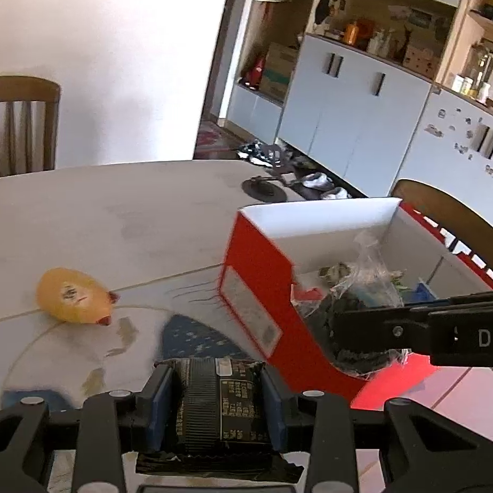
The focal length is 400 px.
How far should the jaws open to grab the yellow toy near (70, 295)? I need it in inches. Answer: 2 inches.
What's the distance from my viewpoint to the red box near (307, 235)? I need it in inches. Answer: 18 inches.
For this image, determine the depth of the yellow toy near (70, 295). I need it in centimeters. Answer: 34 centimeters.
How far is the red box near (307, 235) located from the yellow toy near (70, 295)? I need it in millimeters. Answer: 276 millimeters.
